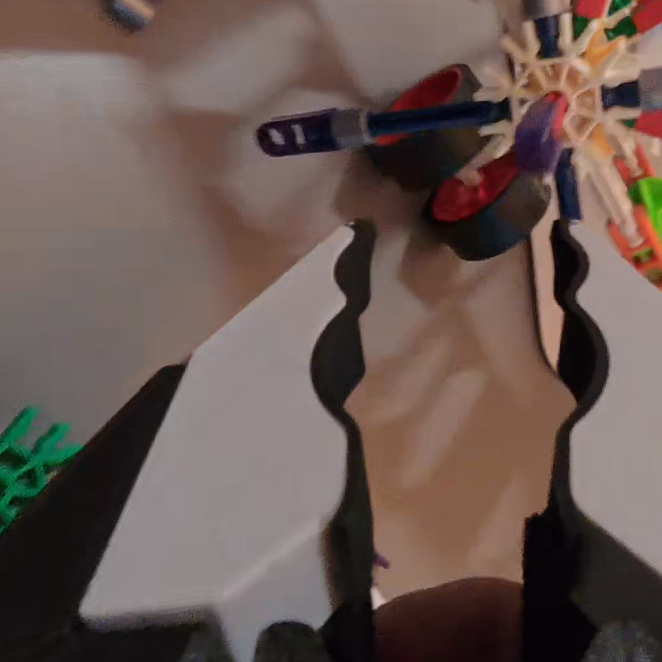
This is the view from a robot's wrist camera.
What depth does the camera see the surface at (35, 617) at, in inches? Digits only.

2.8

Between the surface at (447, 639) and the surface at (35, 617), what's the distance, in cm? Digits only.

15.2

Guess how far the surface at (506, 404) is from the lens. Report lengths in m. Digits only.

0.264

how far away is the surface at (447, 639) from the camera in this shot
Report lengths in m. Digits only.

0.193

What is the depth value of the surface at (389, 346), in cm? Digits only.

23.2

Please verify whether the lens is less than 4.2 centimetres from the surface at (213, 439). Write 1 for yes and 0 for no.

0

